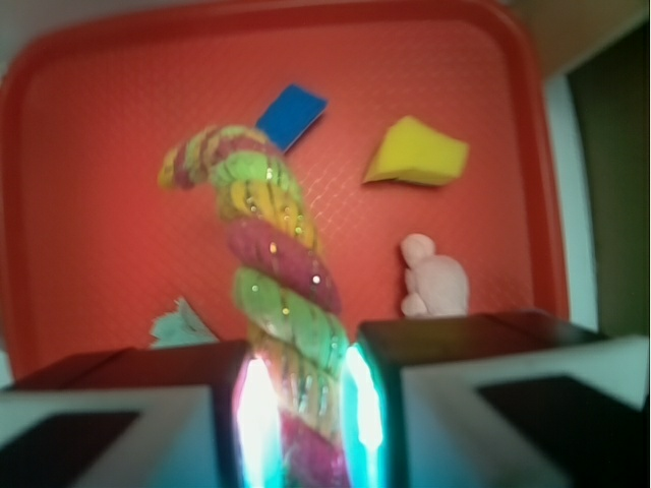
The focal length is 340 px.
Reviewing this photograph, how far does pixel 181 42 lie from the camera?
0.24 m

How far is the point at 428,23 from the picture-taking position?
243 millimetres

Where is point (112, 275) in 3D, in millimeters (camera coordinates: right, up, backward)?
(-141, -19, -236)

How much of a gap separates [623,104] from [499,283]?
0.491ft

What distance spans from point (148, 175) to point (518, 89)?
0.919ft

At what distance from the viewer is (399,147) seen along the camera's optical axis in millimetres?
209

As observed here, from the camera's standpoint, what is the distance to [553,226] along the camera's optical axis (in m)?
0.23

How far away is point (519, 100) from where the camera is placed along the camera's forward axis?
23.9cm

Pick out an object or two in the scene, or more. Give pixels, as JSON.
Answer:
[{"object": "rope", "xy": [276, 286]}]

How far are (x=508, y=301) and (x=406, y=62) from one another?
0.19m

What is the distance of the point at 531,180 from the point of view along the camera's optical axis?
23.8 cm

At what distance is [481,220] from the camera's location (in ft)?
0.79

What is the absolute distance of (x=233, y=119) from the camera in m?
0.24

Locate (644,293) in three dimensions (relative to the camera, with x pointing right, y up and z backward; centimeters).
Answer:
(23.2, -3.1, -20.7)

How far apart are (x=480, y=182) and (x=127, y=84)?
26.9 cm
